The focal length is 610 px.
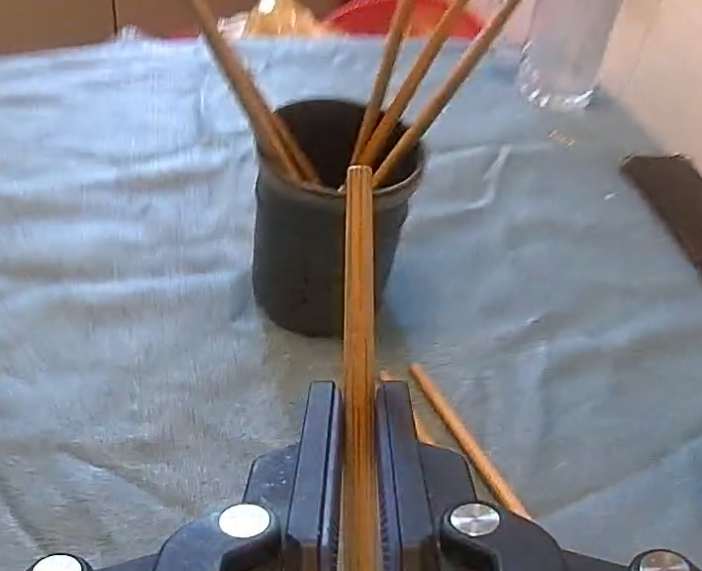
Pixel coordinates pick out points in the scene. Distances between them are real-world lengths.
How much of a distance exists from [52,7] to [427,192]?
51.30 inches

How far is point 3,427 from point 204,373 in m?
0.11

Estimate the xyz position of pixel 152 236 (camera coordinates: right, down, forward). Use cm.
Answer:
(-12.2, -2.9, 36.3)

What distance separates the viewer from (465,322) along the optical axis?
1.130 feet

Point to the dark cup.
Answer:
(335,227)

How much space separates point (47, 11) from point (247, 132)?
1.19 m

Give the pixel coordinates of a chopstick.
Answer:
[358,375]

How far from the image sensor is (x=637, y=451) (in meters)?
0.29

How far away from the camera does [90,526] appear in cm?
23.3

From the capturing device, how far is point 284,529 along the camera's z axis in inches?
3.25

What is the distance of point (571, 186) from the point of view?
45.5cm

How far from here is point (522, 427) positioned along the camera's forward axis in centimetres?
29.8

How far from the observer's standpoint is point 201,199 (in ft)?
1.28

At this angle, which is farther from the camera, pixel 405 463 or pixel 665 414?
pixel 665 414

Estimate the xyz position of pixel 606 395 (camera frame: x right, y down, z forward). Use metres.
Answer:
(0.142, 0.063, 0.317)

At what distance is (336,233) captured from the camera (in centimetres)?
27.0

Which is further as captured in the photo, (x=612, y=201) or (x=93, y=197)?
(x=612, y=201)

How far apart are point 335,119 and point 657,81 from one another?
543 millimetres

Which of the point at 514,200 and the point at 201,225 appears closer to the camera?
the point at 201,225
